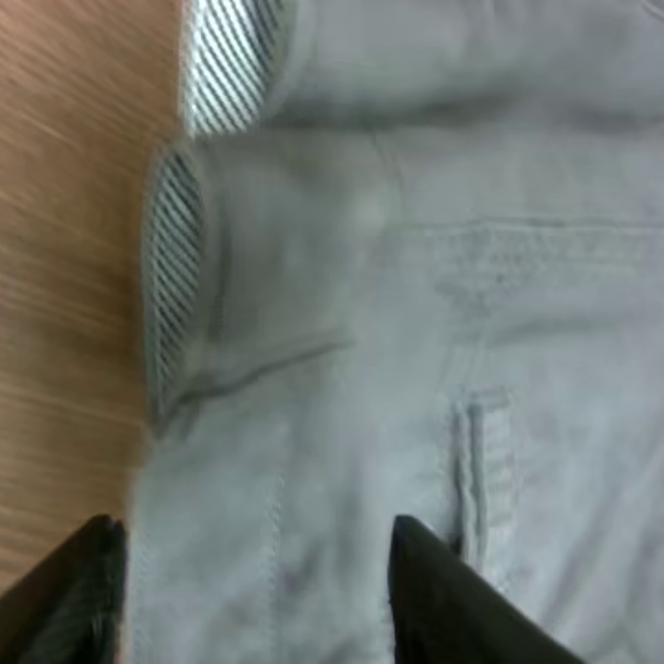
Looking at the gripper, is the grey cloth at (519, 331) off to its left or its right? Easy: right.
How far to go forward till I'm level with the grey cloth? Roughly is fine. 4 inches more.
